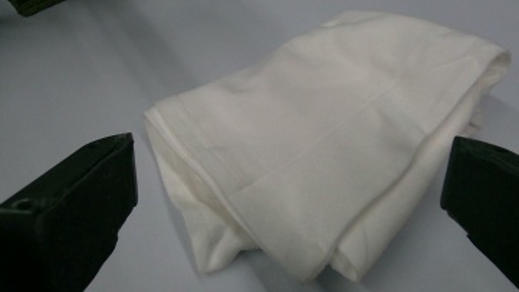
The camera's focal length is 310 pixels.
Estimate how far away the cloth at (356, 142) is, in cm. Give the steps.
Real span ≈ 20.3 cm
Edge pixels: (185, 225), (503, 73)
Apparent span = √((503 − 185)² + (225 − 73)²) = 352 px
Distance = focal length × real span ÷ apparent span = 310 × 20.3 ÷ 352 = 17.9 cm
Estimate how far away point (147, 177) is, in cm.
21.2
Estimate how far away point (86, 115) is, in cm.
24.8
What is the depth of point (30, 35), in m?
0.31
